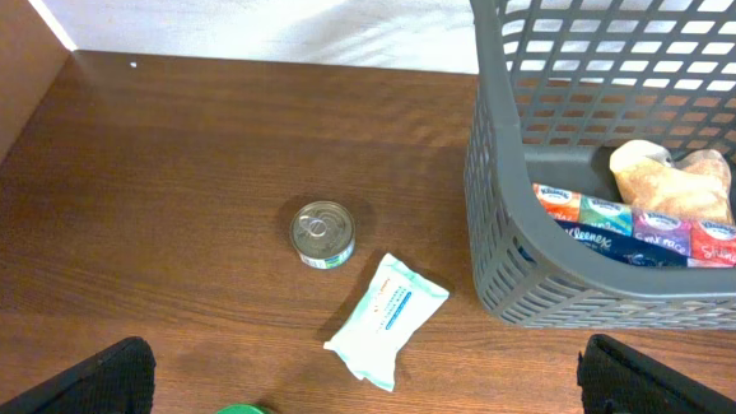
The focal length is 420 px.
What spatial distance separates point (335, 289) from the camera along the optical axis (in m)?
0.48

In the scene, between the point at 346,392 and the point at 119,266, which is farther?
the point at 119,266

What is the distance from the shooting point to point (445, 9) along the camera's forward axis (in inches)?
22.24

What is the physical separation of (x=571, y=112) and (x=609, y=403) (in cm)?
46.2

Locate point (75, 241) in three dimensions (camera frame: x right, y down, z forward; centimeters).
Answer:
(-36.1, 4.3, 51.8)

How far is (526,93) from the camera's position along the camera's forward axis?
0.45m

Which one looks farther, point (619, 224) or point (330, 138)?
point (330, 138)

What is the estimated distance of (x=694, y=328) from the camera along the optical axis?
44.1 centimetres

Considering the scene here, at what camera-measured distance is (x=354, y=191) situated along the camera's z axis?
0.55 metres

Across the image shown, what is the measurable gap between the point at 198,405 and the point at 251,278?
0.14 metres

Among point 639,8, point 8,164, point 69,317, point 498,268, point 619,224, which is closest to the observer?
point 498,268

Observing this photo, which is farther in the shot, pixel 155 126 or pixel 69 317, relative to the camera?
pixel 155 126

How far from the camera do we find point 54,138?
0.60 meters

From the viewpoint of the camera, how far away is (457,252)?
1.651 ft

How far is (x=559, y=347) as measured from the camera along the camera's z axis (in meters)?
0.45

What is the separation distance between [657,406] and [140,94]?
0.72 m

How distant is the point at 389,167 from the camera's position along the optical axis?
56.6cm

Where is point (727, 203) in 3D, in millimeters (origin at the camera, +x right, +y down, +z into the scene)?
(436, -5, 481)

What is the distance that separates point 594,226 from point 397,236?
220mm

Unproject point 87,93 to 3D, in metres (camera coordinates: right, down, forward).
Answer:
(-0.426, -0.172, 0.639)

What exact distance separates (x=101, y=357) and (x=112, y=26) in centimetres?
72.3

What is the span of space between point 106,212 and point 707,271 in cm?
60.9

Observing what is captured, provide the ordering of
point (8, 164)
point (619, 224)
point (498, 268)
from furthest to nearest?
point (8, 164), point (619, 224), point (498, 268)
